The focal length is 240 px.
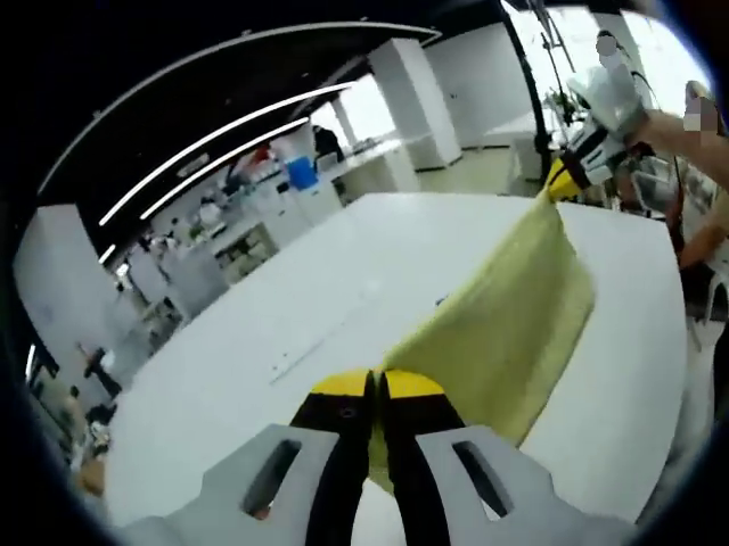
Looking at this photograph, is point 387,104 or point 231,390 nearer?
point 231,390

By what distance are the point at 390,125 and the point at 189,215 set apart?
17.601 ft

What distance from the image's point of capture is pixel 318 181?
2509 mm

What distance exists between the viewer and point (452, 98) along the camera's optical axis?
379.1 cm

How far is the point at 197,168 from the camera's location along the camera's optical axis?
15.084ft

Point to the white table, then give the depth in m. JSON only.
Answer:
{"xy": [285, 319], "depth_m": 0.525}

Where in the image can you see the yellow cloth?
(518, 313)

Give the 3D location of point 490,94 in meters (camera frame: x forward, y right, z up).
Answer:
(3.237, 2.132, 3.192)

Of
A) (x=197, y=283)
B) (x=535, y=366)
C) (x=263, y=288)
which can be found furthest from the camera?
(x=197, y=283)

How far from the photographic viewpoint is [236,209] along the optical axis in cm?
360.3

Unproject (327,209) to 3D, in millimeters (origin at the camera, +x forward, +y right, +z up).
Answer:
(2421, -487, 599)

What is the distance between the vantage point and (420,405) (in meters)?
0.077

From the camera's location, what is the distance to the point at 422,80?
10.874ft

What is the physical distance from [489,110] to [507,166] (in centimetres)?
154.3

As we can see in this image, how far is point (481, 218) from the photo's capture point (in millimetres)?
559

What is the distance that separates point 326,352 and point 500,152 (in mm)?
4639

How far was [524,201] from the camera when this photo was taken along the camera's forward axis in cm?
54.6

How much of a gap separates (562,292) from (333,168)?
10.886 feet

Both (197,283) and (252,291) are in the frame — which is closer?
(252,291)
